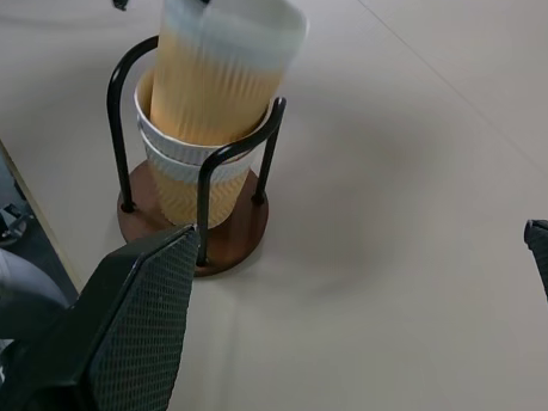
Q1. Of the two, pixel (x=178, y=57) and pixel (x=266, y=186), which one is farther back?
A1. pixel (x=266, y=186)

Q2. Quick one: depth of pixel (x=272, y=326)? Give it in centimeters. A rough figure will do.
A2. approx. 32 cm

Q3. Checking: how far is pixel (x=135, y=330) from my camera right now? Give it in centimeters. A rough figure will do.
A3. approx. 7 cm

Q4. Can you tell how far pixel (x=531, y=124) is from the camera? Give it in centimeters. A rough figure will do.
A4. approx. 47 cm

